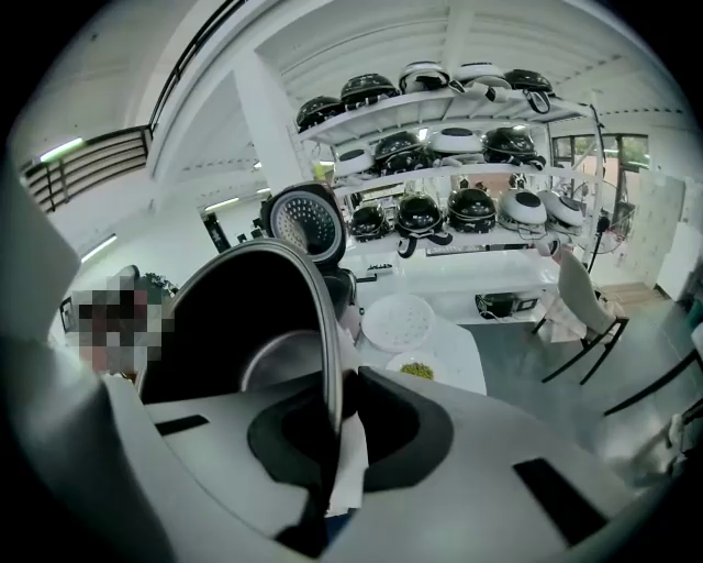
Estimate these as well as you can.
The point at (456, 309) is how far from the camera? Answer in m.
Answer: Depth: 1.521 meters.
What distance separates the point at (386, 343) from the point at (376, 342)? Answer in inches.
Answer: It's about 1.6 inches.
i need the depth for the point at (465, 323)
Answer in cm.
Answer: It's about 134.7 centimeters away.
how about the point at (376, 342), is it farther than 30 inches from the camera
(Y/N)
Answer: N
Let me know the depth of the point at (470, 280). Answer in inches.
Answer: Around 46.0 inches.
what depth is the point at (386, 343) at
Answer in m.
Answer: 0.479 meters, roughly.
